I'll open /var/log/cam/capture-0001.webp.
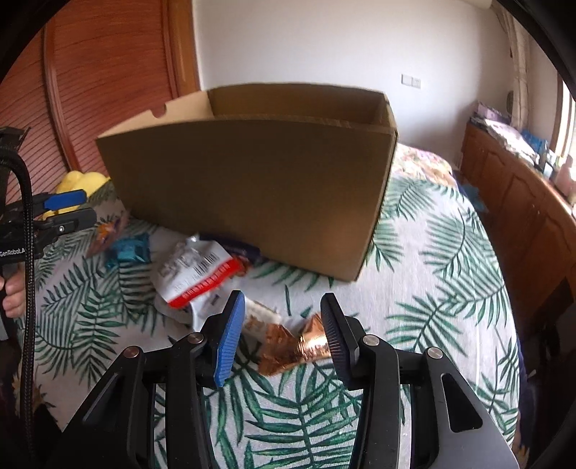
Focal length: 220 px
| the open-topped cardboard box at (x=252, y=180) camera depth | 13.3 centimeters |
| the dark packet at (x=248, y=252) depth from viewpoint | 17.1 centimeters |
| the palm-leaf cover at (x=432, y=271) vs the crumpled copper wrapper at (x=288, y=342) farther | the palm-leaf cover |
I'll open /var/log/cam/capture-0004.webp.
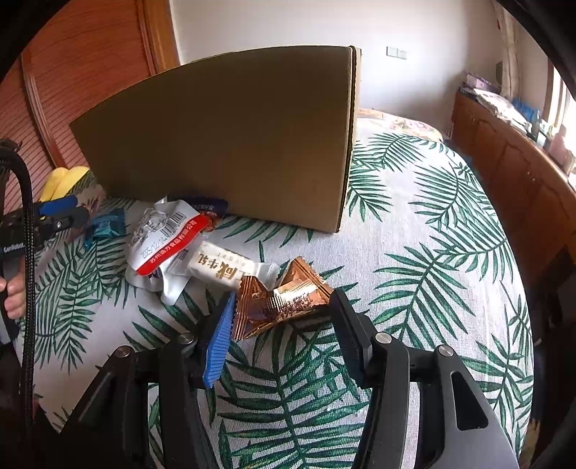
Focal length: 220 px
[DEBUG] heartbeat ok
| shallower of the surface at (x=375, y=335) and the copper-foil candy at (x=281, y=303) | the surface at (x=375, y=335) |
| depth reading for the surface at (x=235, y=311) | 10.8 centimeters |
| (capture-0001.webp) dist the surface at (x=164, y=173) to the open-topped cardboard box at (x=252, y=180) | 8.5 centimeters |
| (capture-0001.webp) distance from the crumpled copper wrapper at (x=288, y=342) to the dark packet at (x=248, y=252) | 7.8 centimeters |
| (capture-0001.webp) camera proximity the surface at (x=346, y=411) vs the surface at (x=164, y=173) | the surface at (x=346, y=411) |
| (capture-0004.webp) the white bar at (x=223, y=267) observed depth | 12.2 centimeters |
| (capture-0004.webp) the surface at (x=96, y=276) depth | 14.5 centimeters |
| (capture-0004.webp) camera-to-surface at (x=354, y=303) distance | 12.1 centimeters |
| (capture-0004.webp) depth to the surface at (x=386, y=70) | 124.6 centimeters |
